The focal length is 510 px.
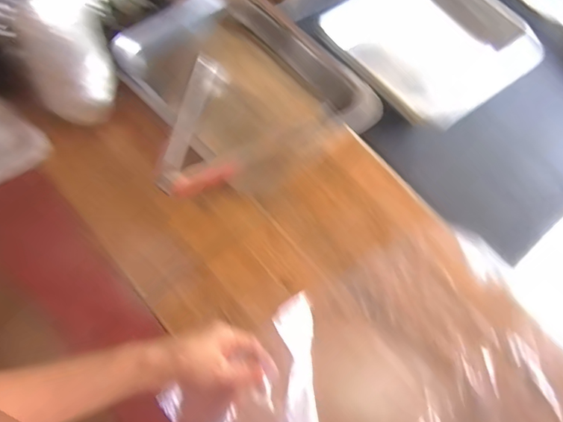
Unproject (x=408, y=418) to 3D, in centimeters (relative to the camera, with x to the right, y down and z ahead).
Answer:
(15.2, 24.9, 59.8)

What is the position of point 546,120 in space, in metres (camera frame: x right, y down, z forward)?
(0.493, -0.168, 0.942)

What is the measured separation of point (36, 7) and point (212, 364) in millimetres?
422

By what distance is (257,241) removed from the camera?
2.233 feet

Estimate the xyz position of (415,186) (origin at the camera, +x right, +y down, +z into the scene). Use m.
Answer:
(0.270, -0.048, 1.018)

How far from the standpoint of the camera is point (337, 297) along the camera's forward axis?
67.5 cm

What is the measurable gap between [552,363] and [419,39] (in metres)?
0.655

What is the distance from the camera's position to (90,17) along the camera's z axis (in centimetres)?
64.6

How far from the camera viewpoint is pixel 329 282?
681 millimetres

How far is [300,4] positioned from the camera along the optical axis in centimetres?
98.4

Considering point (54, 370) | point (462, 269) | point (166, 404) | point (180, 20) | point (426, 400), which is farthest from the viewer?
point (180, 20)

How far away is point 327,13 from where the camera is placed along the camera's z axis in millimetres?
977

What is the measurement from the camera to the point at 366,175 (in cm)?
72.6

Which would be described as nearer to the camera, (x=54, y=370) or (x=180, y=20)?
(x=54, y=370)

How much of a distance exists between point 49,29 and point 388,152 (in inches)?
22.91

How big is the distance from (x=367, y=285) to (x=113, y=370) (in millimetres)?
352

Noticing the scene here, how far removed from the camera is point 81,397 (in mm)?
453

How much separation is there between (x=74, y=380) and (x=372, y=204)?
0.444 m

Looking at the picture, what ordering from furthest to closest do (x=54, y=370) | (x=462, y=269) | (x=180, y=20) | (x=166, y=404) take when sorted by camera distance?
(x=180, y=20)
(x=462, y=269)
(x=166, y=404)
(x=54, y=370)

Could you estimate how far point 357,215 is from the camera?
0.713 meters

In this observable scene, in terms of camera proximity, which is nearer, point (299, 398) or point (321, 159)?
point (299, 398)

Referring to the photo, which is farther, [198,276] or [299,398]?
[198,276]

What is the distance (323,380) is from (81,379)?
0.302m
